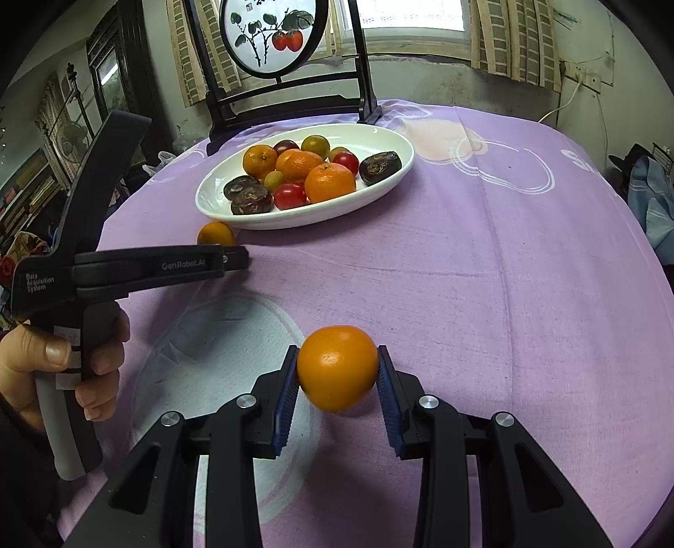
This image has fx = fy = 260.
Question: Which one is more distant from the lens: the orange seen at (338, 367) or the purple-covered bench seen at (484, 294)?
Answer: The purple-covered bench

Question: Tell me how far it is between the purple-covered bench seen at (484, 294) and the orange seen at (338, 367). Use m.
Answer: Approx. 0.123 meters

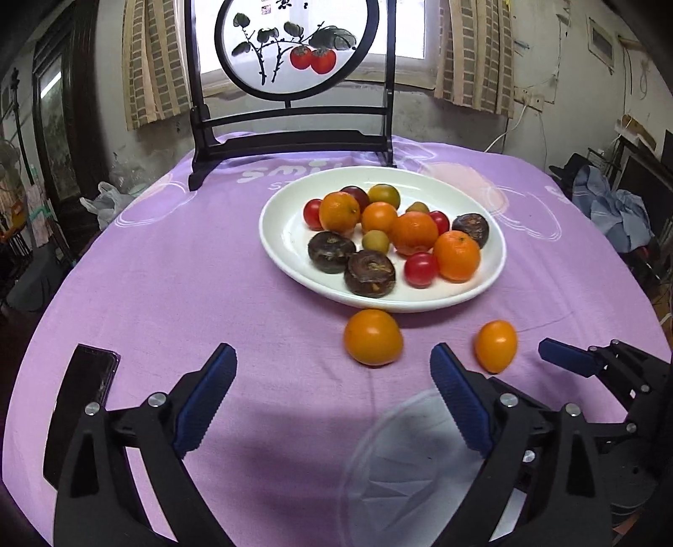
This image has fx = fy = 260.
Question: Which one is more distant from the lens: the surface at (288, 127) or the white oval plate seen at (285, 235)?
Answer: The surface at (288, 127)

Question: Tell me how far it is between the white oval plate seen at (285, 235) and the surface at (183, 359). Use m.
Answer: Approx. 0.157 meters

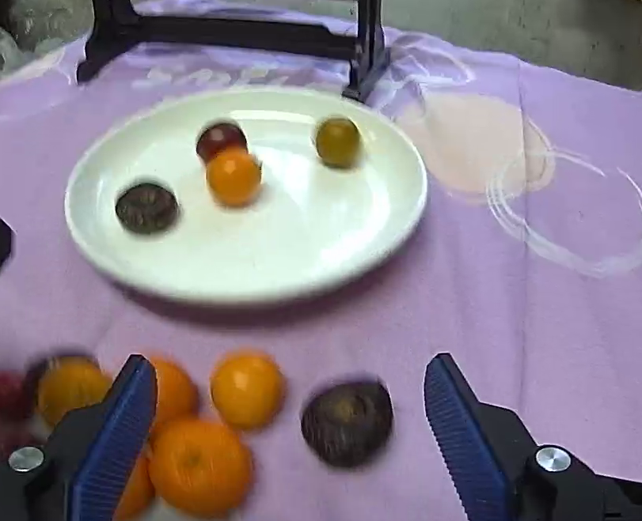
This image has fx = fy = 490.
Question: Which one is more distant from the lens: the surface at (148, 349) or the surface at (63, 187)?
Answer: The surface at (63, 187)

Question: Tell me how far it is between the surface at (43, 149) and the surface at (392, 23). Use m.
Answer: Approx. 0.893 meters

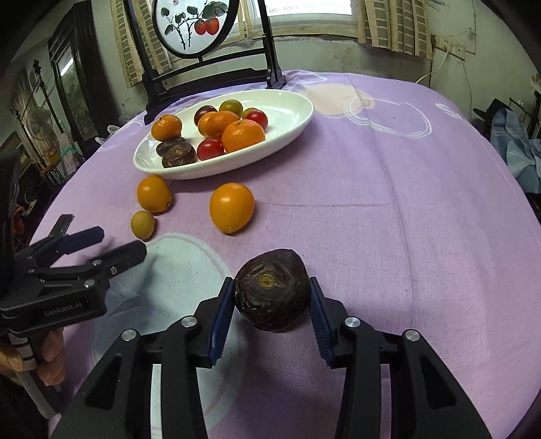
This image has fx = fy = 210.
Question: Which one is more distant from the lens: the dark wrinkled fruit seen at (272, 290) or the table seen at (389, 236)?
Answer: The table

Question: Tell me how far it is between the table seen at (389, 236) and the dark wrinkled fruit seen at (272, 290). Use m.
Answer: Approx. 0.102 meters

